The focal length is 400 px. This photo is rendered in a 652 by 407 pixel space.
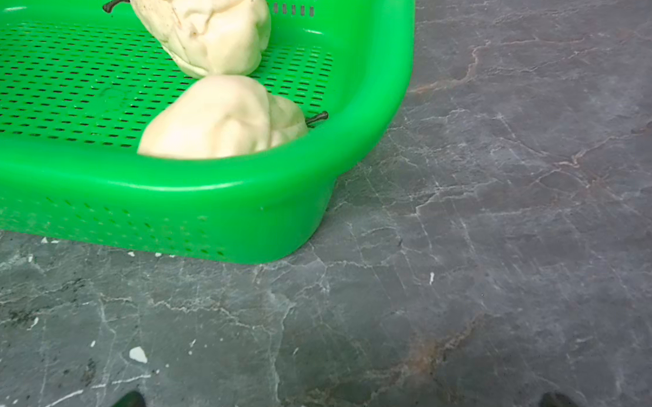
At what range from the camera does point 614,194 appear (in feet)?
0.706

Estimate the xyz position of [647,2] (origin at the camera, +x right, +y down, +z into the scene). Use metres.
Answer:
(0.306, -0.178, 0.346)

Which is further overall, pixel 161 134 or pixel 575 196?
pixel 575 196

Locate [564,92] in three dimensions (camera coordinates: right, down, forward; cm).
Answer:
(17.2, -7.5, 27.0)

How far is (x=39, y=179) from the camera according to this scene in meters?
0.107

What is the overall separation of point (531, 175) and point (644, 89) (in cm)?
13.5

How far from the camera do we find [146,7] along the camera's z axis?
24.8cm

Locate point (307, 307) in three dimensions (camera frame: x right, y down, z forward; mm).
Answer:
(-8, 44, 185)

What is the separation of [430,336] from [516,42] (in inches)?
9.77

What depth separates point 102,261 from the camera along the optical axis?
204 millimetres

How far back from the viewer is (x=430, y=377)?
165 millimetres

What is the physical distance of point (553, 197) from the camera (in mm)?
215

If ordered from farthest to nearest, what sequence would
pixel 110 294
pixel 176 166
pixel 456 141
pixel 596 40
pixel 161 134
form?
pixel 596 40 → pixel 456 141 → pixel 110 294 → pixel 161 134 → pixel 176 166

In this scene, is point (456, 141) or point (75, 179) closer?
point (75, 179)

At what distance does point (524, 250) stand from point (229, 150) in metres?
0.151

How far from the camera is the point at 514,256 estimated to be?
0.195 meters

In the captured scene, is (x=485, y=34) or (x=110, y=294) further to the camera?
(x=485, y=34)

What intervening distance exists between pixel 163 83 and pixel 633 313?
11.95 inches

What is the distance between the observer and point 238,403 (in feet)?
0.537

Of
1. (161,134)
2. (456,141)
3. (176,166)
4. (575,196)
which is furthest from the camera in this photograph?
(456,141)

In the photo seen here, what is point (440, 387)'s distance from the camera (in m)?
0.162

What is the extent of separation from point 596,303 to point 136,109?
11.22 inches

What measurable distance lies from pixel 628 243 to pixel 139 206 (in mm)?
226
